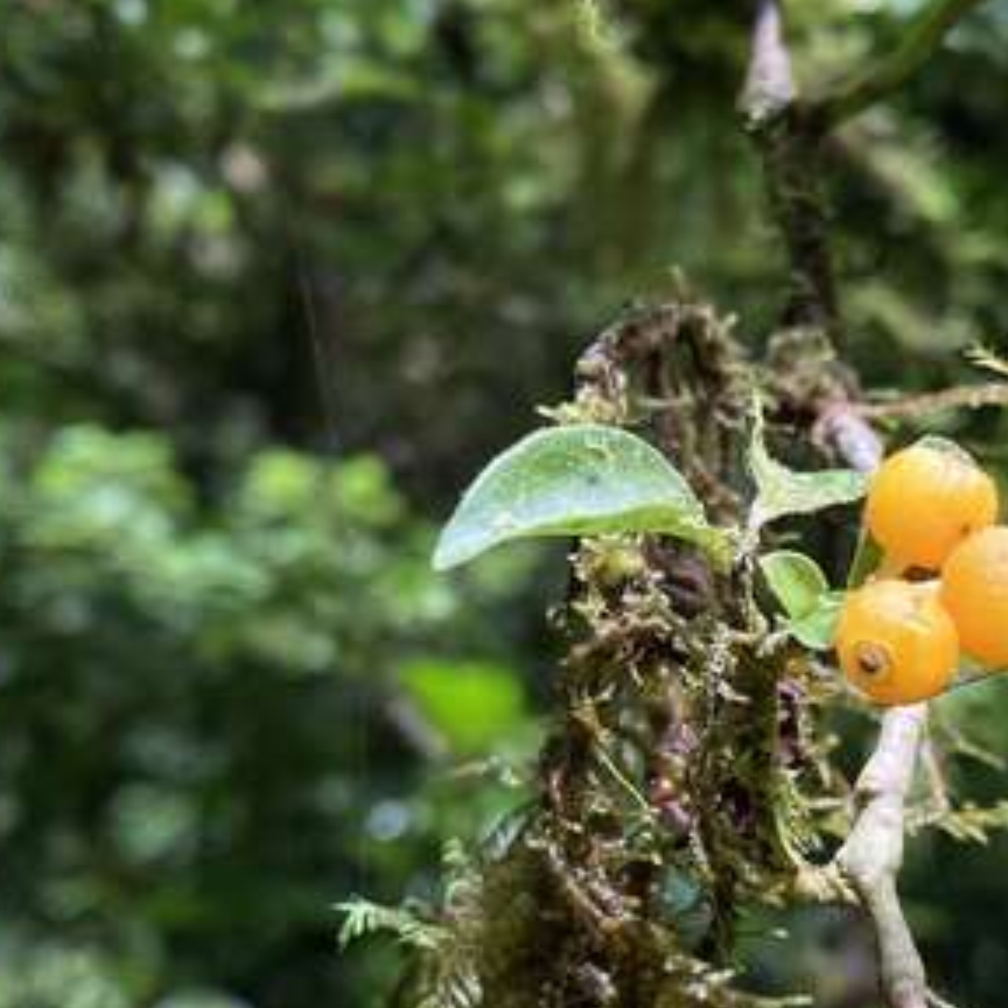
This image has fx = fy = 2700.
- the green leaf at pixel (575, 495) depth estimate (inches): 7.2
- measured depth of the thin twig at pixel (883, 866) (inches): 7.7
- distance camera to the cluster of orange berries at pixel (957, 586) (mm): 187
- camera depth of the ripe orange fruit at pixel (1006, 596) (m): 0.185
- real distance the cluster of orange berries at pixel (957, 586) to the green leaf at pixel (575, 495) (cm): 2.8
